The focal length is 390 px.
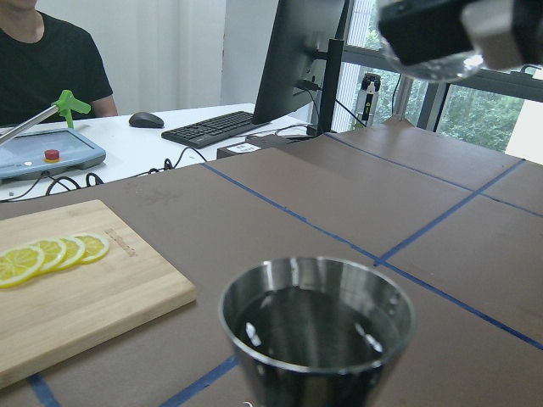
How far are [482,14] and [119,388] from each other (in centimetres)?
33.9

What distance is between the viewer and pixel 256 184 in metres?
0.709

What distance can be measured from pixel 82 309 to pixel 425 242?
0.468 m

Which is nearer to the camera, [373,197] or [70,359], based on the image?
[70,359]

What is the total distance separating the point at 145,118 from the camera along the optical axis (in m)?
1.253

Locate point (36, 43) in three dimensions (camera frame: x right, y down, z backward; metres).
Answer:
(-0.753, -0.518, -1.252)

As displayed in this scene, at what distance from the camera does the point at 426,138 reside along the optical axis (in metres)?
1.160

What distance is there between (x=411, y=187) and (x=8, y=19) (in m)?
1.273

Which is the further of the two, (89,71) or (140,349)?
(89,71)

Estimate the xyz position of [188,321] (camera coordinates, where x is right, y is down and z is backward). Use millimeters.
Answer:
(-82, 115, -390)

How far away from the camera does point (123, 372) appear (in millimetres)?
329

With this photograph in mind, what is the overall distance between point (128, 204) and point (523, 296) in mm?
551

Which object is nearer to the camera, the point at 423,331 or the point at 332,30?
the point at 423,331

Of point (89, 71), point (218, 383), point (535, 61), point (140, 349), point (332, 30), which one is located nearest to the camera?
point (535, 61)

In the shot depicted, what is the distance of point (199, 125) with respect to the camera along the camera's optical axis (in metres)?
1.285

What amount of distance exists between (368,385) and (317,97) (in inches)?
47.77

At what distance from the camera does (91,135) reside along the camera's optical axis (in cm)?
113.2

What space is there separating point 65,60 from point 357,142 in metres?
1.007

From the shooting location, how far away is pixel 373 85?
1.251m

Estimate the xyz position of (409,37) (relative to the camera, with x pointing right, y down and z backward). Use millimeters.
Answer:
(46, -56, -132)

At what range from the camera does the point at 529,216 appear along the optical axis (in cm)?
72.8

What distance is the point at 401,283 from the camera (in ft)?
1.605

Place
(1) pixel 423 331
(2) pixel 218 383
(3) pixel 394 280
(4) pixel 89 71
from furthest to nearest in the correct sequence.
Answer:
(4) pixel 89 71 > (3) pixel 394 280 > (1) pixel 423 331 > (2) pixel 218 383
